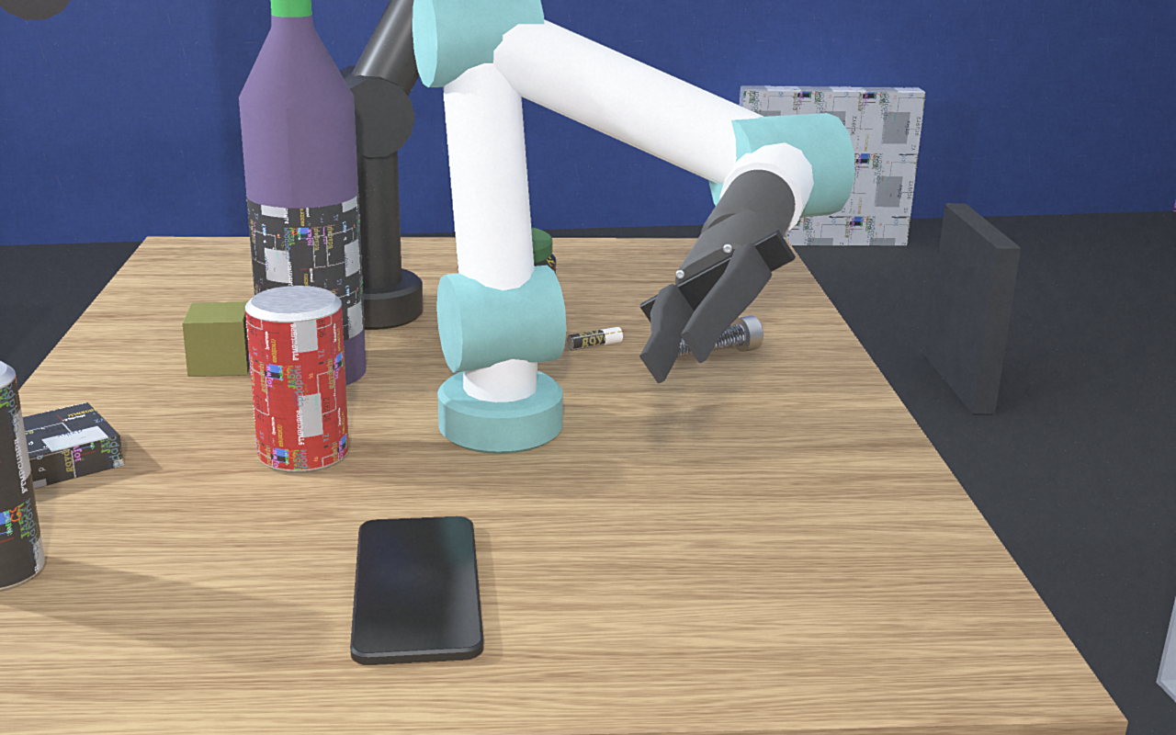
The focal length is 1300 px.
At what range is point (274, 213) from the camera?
39.87 inches

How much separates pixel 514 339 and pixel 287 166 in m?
0.226

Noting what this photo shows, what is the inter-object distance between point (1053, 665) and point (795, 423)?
336 mm

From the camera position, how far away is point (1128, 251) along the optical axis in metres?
3.708

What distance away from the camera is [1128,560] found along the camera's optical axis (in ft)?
6.937

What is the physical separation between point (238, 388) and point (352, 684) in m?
0.426

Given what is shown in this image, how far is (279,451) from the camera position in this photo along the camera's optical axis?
92.5 centimetres

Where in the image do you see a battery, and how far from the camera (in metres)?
(594,338), 1.167 metres

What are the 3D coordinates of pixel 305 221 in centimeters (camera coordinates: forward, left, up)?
(101.4, 22.0, 11.3)

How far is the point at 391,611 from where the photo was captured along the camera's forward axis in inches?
29.91

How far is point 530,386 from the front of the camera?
0.983m

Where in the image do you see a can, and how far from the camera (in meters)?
[298,378], 0.903 meters

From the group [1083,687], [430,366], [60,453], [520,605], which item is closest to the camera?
[1083,687]

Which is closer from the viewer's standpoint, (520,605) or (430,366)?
(520,605)

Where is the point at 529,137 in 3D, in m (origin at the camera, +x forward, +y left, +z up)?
(3.660, 0.164, 0.646)

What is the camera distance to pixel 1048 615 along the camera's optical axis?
787 mm

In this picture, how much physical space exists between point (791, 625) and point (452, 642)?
0.200 meters

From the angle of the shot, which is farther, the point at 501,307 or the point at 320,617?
the point at 501,307

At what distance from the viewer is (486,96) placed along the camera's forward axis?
927mm
